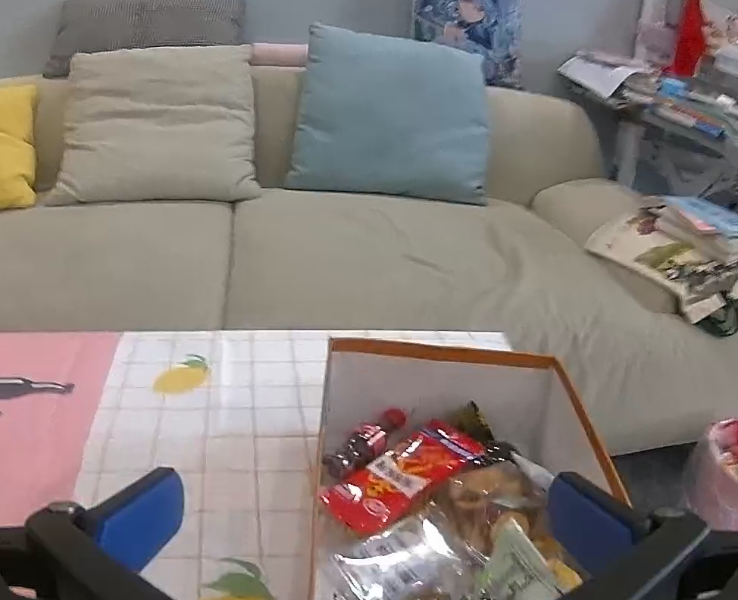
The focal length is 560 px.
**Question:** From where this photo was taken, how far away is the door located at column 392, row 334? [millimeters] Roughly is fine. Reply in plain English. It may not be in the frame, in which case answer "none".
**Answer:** none

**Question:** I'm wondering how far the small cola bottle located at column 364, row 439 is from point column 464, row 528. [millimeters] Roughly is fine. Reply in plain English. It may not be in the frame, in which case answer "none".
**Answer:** The straight-line distance between point column 464, row 528 and the small cola bottle located at column 364, row 439 is 113 mm.

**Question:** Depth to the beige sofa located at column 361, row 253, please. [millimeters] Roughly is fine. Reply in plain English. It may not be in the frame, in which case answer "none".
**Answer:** The depth of the beige sofa located at column 361, row 253 is 919 mm.

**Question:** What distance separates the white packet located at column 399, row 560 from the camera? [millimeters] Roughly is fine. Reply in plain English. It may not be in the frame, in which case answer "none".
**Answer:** Seen from the camera, the white packet located at column 399, row 560 lies at a depth of 367 mm.

